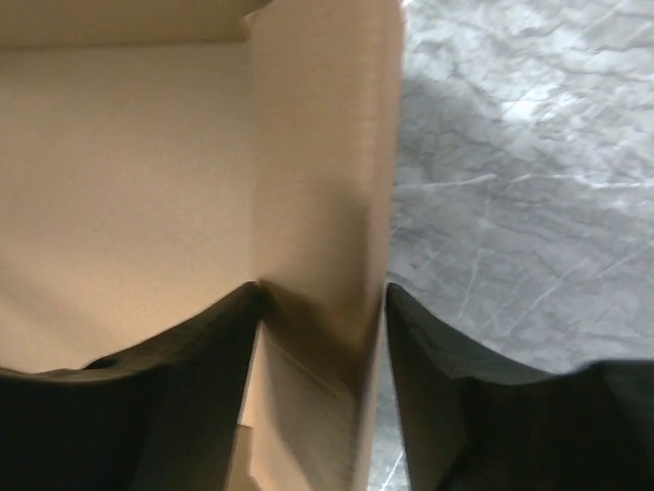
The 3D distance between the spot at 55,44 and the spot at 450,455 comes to 24.1 cm.
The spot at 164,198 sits 19.6 cm from the camera.
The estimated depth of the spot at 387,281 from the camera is 19.5 cm.
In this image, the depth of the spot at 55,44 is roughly 19.4 cm.
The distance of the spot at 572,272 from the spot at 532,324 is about 3.0 cm.
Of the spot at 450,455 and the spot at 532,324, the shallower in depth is the spot at 450,455.
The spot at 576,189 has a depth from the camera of 17.5 cm.
